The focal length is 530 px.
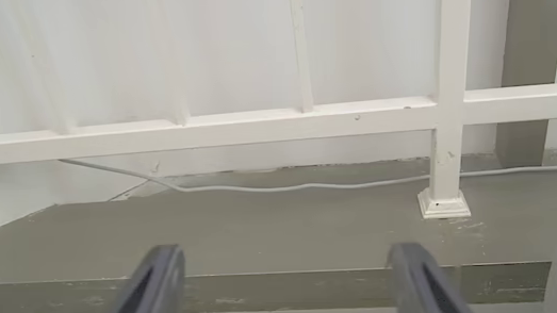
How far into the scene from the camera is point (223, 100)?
3.440 feet

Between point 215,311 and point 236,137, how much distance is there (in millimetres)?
269

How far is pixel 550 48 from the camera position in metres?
0.892

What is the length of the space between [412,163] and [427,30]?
0.239m

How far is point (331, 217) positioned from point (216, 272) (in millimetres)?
214

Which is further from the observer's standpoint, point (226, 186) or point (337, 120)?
point (226, 186)

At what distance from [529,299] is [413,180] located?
0.288m

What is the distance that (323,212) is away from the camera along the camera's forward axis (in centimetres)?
87.7

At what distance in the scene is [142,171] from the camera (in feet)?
3.538

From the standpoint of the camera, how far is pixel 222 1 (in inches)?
38.05

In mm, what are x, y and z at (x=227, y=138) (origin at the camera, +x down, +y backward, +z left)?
(-26, -797, 78)

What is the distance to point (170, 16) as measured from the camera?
38.78 inches

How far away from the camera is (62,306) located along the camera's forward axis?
32.01 inches

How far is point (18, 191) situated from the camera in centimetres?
99.2

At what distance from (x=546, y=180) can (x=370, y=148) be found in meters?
0.316

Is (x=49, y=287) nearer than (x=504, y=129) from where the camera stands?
Yes

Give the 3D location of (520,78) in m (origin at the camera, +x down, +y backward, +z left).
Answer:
(-0.135, -0.933, -0.420)

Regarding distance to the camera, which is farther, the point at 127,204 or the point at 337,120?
the point at 127,204

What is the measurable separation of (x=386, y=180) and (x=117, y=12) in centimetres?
57.5

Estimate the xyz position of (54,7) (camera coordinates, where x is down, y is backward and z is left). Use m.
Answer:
(-0.268, -0.963, 0.405)

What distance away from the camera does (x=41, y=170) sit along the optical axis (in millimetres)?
1004
